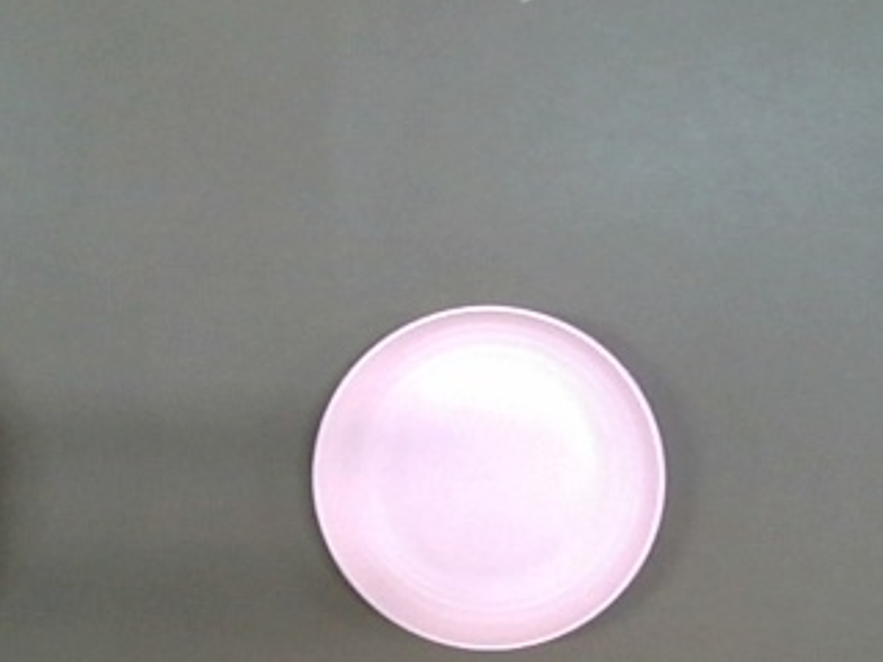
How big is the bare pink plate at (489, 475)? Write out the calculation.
Actual size ≈ 20.1 cm
Opposite edges: (310, 478), (666, 478)
Apparent size = 666 − 310 = 356 px
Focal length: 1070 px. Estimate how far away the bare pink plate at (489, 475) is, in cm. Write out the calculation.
Distance = focal length × actual size / apparent size = 1070 × 20.1 / 356 = 60.4 cm
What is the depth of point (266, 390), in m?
0.62
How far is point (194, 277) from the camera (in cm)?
60.9
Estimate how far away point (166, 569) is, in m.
0.64
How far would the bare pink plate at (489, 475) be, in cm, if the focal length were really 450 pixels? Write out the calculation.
Distance = focal length × actual size / apparent size = 450 × 20.1 / 356 = 25.4 cm
